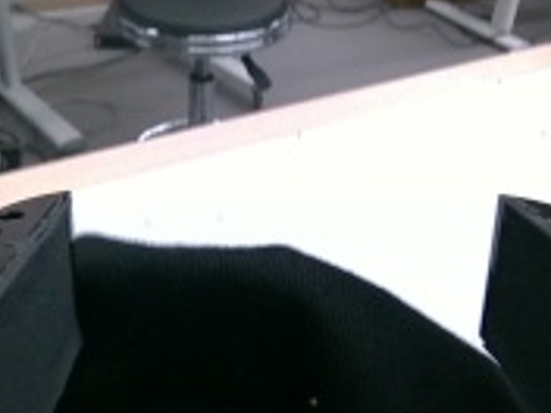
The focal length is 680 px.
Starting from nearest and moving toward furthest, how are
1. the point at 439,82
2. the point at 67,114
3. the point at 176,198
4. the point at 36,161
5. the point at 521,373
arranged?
the point at 521,373 < the point at 176,198 < the point at 439,82 < the point at 36,161 < the point at 67,114

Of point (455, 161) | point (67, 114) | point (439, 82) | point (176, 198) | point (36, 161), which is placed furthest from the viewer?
point (67, 114)

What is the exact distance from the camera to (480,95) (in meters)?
0.572

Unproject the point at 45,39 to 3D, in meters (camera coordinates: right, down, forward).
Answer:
(-0.764, -0.555, 2.194)

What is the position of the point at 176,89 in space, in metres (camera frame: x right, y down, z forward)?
(-0.288, -0.339, 1.952)

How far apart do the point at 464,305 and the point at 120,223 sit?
0.198 m

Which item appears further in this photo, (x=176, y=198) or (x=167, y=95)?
(x=167, y=95)

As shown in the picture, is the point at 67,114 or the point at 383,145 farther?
the point at 67,114

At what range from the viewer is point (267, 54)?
2.204 meters

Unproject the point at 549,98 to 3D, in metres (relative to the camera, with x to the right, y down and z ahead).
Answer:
(0.220, -0.087, 0.571)

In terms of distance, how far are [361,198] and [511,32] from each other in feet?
7.418

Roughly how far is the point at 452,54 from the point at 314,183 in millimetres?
1989

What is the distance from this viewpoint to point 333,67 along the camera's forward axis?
2157mm

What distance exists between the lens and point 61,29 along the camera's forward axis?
89.33 inches

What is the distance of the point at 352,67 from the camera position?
2.164 m

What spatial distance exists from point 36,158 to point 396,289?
1361mm

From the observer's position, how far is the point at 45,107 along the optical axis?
166.0cm

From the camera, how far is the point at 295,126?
51.2 centimetres

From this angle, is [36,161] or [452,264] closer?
[452,264]

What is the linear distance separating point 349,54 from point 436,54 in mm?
296

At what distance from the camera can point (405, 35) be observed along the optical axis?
2.397 meters

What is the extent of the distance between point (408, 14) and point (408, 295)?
2.394 metres

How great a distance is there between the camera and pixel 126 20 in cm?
113.4
